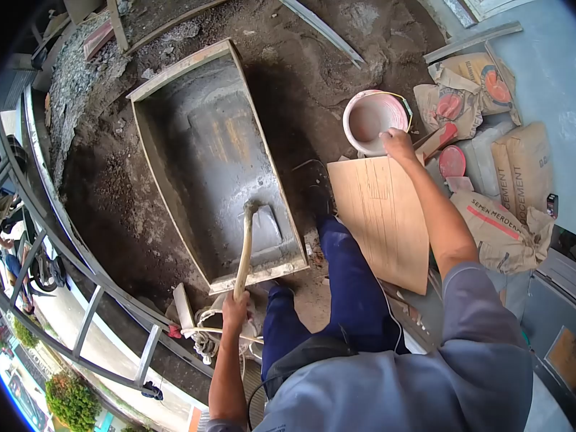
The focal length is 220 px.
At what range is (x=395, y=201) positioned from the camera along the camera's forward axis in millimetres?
745

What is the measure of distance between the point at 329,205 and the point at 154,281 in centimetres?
119.6

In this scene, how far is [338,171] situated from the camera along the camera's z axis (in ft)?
3.222

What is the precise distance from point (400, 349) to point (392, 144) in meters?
0.499

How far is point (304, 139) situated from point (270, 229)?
0.468 meters

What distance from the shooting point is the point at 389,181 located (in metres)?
0.738

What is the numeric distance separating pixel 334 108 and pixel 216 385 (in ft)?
3.698

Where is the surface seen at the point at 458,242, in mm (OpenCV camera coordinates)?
(307, 46, 310)

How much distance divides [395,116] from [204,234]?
1079mm

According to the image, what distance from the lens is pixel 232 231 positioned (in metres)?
1.092

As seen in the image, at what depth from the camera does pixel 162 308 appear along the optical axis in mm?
1295

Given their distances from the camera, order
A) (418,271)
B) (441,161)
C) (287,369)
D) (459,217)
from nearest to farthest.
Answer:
(459,217) < (287,369) < (418,271) < (441,161)

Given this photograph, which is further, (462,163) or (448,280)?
(462,163)

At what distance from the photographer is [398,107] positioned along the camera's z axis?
771 mm

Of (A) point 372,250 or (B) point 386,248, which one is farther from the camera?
(A) point 372,250

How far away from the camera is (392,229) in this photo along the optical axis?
80.5 cm

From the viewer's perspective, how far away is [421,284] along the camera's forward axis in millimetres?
737

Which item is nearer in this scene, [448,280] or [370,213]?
[448,280]

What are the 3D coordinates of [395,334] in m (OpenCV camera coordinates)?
(0.249, 0.277, 0.419)

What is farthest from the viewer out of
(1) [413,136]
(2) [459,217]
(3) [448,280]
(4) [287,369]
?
(1) [413,136]

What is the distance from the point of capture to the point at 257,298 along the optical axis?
1.289 m

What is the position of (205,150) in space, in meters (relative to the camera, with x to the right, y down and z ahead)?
(-0.390, -0.307, 0.956)

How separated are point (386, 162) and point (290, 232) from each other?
0.570 metres
